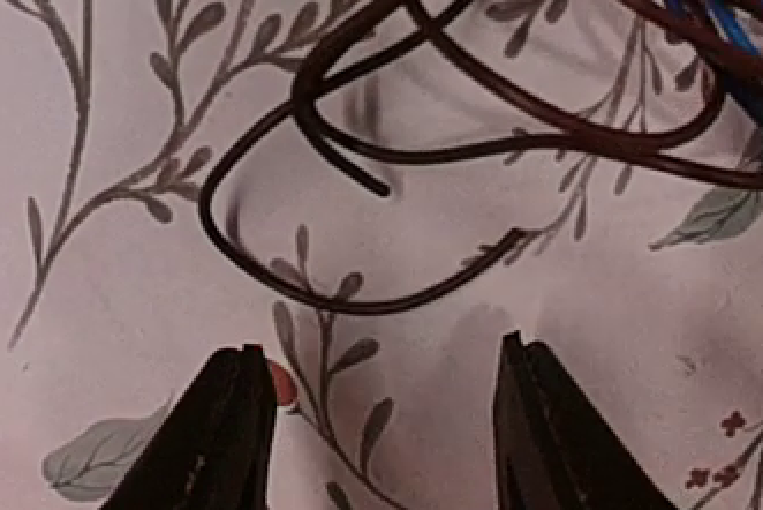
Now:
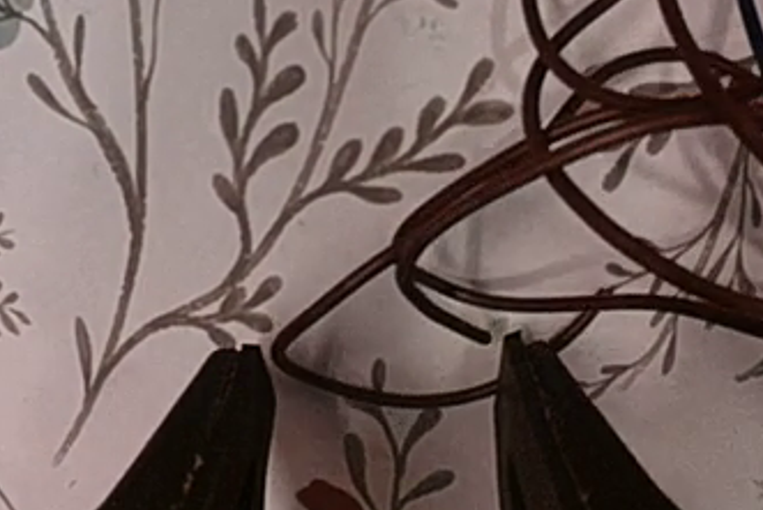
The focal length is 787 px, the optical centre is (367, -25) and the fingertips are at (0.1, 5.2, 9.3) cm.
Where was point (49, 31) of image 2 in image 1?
out of view
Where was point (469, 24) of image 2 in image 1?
out of view
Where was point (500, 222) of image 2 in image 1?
[405, 85]
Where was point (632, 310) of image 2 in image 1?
[526, 152]
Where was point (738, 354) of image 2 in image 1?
[650, 219]
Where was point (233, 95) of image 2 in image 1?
out of view
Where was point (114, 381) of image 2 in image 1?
[62, 259]
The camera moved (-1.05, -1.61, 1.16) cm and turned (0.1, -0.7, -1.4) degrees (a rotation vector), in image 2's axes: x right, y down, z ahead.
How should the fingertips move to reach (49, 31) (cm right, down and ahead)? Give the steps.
Same point in image 1: out of view, so can't triangulate
Depth ≈ 10.8 cm
Right of the camera ≈ -4.6 cm
Down from the camera ≈ 0.8 cm
Offset = (right, down, depth) - fingertips = (-4.6, 0.8, 10.8) - (0.1, 5.2, 9.3) = (-4.7, -4.4, 1.5) cm
Between the fingers? no
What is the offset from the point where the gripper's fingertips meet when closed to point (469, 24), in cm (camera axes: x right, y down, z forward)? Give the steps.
Same point in image 1: out of view, so can't triangulate
Depth ≈ 10.2 cm
Right of the camera = (x - centre x) * depth / focal length = (469 - 367) * 10.2 / 787 = 1.3 cm
Down from the camera = (y - centre y) * depth / focal length = (24 - (-25)) * 10.2 / 787 = 0.6 cm
Offset = (right, down, depth) - fingertips = (1.3, 0.6, 10.2) - (0.1, 5.2, 9.3) = (1.2, -4.6, 0.9) cm
Between the fingers? no
